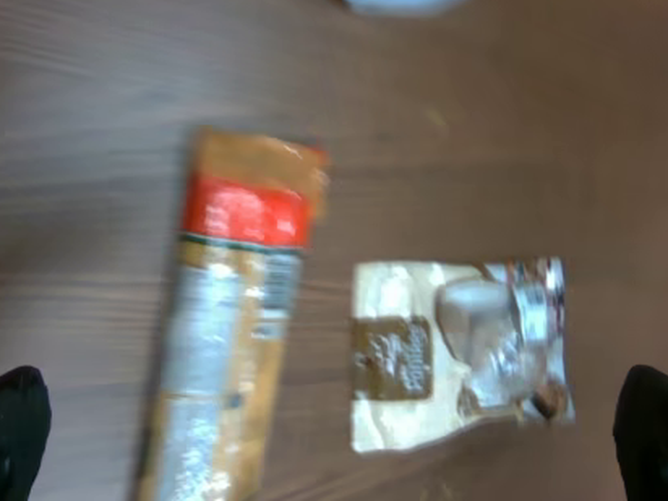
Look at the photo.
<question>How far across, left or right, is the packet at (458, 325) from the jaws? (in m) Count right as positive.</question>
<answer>0.125</answer>
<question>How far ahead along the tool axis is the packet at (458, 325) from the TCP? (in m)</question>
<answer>0.310</answer>
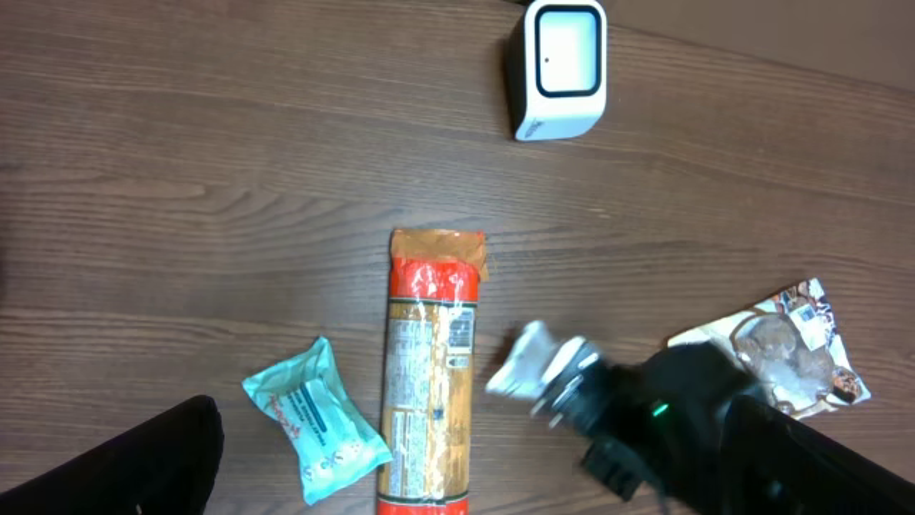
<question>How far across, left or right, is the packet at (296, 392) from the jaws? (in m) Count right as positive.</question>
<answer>-0.142</answer>
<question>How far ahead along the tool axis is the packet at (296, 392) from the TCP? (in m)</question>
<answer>0.240</answer>
